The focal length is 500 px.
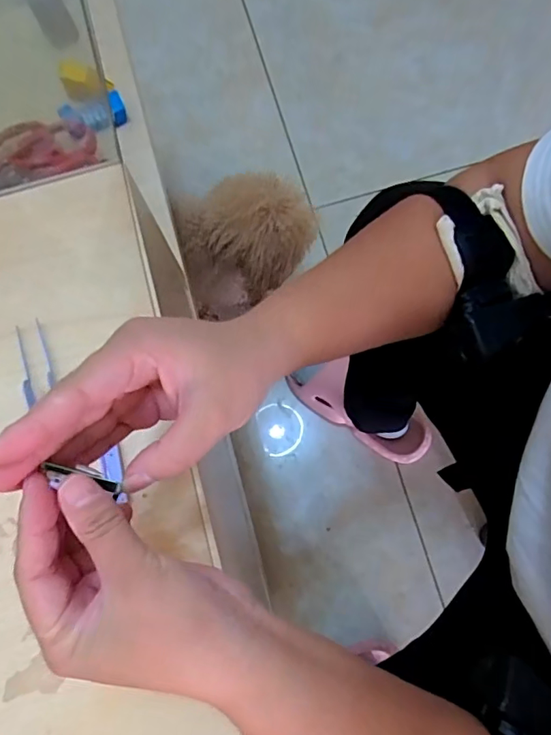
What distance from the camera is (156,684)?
0.203 metres

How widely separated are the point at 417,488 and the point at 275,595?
284mm

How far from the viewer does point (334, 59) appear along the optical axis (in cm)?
116.7

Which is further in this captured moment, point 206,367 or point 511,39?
point 511,39

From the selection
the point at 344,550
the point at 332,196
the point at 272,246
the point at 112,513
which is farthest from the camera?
the point at 332,196

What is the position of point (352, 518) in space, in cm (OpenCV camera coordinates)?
(12.7, 25.1, 79.7)

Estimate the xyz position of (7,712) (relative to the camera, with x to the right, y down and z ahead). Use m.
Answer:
(-0.158, 0.205, 0.285)

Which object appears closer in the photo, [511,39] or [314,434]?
[314,434]

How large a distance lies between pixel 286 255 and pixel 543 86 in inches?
29.96

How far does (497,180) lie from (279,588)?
2.116 ft

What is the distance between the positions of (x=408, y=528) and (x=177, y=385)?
65.8cm

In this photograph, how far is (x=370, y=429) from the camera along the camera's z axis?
768mm

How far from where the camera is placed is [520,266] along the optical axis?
322 millimetres

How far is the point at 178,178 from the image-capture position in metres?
1.046

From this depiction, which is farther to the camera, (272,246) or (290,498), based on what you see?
(290,498)

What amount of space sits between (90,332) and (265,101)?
91.6cm

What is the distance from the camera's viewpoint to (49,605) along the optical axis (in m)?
0.206

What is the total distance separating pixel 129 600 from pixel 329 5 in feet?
4.616

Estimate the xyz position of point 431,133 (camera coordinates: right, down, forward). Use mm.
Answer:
(318, -464, 1062)

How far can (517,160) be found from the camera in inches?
12.47

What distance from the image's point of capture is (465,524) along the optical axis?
0.776 meters

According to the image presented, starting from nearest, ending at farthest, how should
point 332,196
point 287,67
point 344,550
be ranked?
1. point 344,550
2. point 332,196
3. point 287,67

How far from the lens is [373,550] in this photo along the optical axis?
0.780 meters
